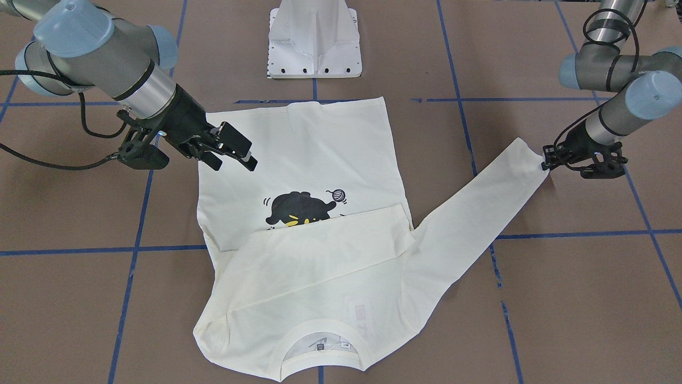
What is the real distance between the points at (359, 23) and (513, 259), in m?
0.804
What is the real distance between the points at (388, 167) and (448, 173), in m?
0.153
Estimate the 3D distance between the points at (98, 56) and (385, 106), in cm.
70.1
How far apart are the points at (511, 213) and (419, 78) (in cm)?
45.5
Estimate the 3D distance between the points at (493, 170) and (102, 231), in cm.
93.6
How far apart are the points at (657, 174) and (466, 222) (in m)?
0.552
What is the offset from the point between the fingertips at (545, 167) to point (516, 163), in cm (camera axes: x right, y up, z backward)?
-7.2, 1.1, -0.3
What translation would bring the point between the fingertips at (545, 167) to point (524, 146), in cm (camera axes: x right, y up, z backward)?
-4.3, 5.7, -2.0
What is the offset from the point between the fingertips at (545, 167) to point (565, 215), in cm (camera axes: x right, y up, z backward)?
2.1, -11.9, 5.1
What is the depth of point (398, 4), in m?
1.182
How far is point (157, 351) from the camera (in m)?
0.728
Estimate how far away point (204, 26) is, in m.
1.099
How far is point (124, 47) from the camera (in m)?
0.461
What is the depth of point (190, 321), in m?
0.753
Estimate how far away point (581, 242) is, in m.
0.865
